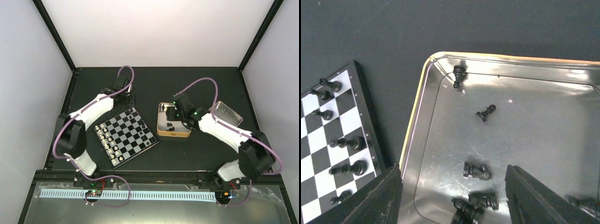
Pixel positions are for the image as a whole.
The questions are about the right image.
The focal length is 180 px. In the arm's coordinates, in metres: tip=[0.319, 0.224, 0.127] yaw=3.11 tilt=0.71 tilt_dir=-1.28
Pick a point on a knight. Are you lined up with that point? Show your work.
Knight: at (476, 171)
Spot straight below the gripper: (481, 163)
Error right in the picture ≈ -0.004 m
Error up in the picture ≈ -0.008 m
Picture right, in the arm's axes = (cos(yaw), sin(yaw)) = (cos(3.11), sin(3.11)) = (-1.000, 0.032)
Picture up, in the arm's axes = (-sin(yaw), cos(yaw)) = (-0.032, -1.000)
Move = error right * picture right + error up * picture up = -0.004 * (-1.000, 0.032) + (-0.008) * (-0.032, -1.000) = (0.004, 0.008) m
Target = tip + move = (0.319, 0.224) + (0.004, 0.008) = (0.323, 0.232) m
Length of the move = sqrt(0.004^2 + 0.008^2) = 0.009 m
Lined up (within 0.02 m)? 0.009 < 0.02, so yes
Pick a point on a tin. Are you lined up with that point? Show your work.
Tin: at (425, 117)
Spot straight below the gripper: (481, 163)
Error right in the picture ≈ -0.060 m
Error up in the picture ≈ 0.053 m
Picture right, in the arm's axes = (cos(yaw), sin(yaw)) = (cos(3.11), sin(3.11)) = (-1.000, 0.032)
Picture up, in the arm's axes = (-sin(yaw), cos(yaw)) = (-0.032, -1.000)
Move = error right * picture right + error up * picture up = -0.060 * (-1.000, 0.032) + 0.053 * (-0.032, -1.000) = (0.058, -0.055) m
Target = tip + move = (0.319, 0.224) + (0.058, -0.055) = (0.377, 0.169) m
Length of the move = sqrt(0.058^2 + (-0.055)^2) = 0.080 m
Lined up (within 0.02 m)? 0.080 >= 0.02, so no
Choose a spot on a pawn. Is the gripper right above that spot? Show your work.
Pawn: at (486, 114)
Spot straight below the gripper: (481, 163)
Error right in the picture ≈ 0.008 m
Error up in the picture ≈ 0.055 m
Picture right, in the arm's axes = (cos(yaw), sin(yaw)) = (cos(3.11), sin(3.11)) = (-1.000, 0.032)
Picture up, in the arm's axes = (-sin(yaw), cos(yaw)) = (-0.032, -1.000)
Move = error right * picture right + error up * picture up = 0.008 * (-1.000, 0.032) + 0.055 * (-0.032, -1.000) = (-0.010, -0.055) m
Target = tip + move = (0.319, 0.224) + (-0.010, -0.055) = (0.309, 0.169) m
Length of the move = sqrt((-0.010)^2 + (-0.055)^2) = 0.056 m
Lined up (within 0.02 m)? 0.056 >= 0.02, so no
